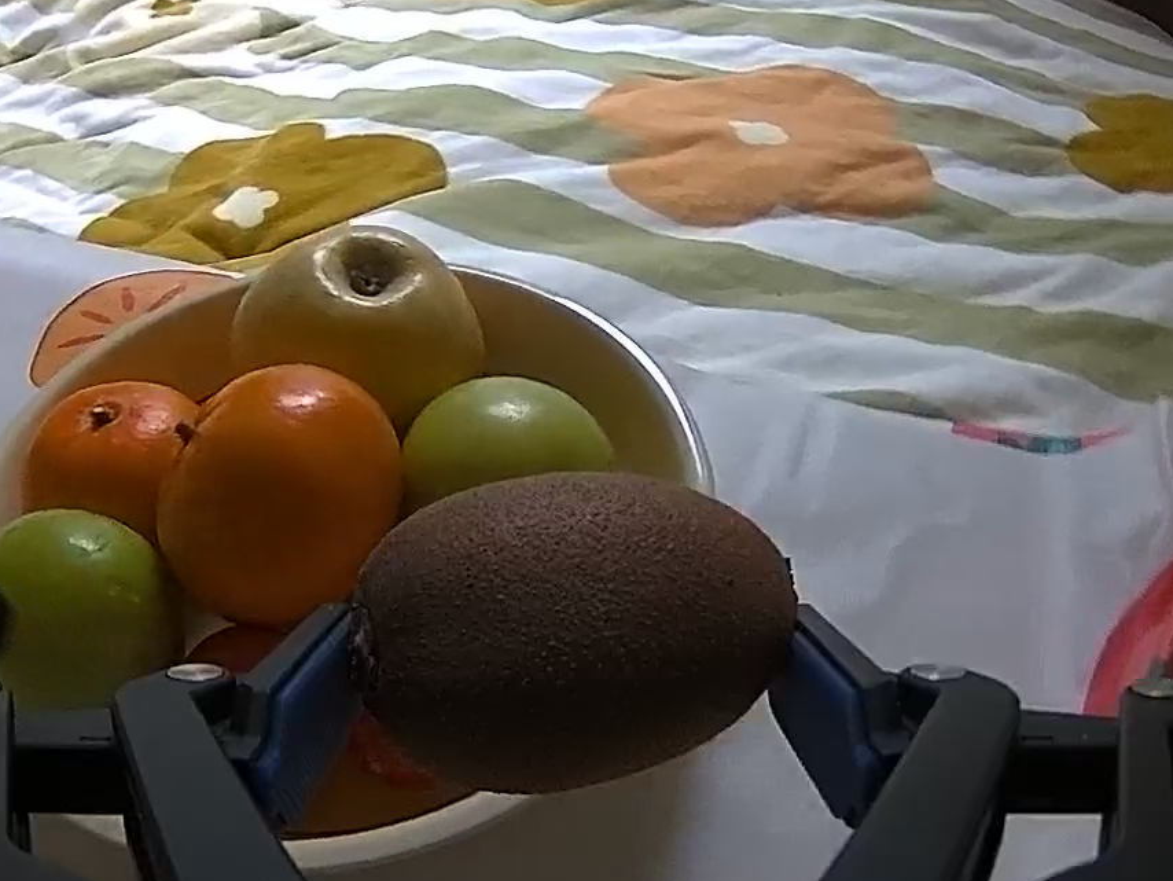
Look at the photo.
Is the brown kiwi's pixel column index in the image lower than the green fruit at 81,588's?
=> no
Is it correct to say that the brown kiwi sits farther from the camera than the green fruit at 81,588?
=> no
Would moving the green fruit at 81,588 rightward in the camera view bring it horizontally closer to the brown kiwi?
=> yes
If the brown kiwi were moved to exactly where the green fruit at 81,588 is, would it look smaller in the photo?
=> yes
